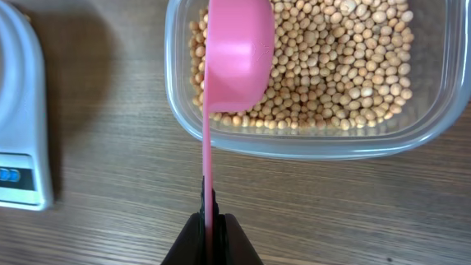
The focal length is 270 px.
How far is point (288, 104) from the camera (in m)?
0.185
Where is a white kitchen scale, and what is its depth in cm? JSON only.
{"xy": [1, 171], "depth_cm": 27.5}
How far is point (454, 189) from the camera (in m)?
0.192
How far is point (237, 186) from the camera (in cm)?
23.2
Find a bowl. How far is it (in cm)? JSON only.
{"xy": [443, 1], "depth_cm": 13.5}
